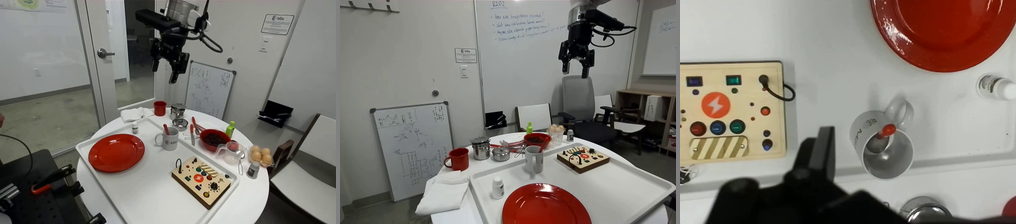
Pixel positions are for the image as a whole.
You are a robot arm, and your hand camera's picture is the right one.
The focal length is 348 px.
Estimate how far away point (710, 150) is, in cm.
51.2
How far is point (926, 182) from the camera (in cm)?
63.8
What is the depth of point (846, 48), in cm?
55.3
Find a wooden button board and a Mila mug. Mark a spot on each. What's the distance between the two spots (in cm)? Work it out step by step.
Wooden button board: pixel (713, 113), depth ≈ 50.6 cm
Mila mug: pixel (863, 131), depth ≈ 52.2 cm
Difference across the image ≈ 22.1 cm
Depth difference = 52.2 - 50.6 = 1.6 cm
Distance = √(difference across the image² + depth difference²) = √(22.1² + 1.6²) = 22.2 cm
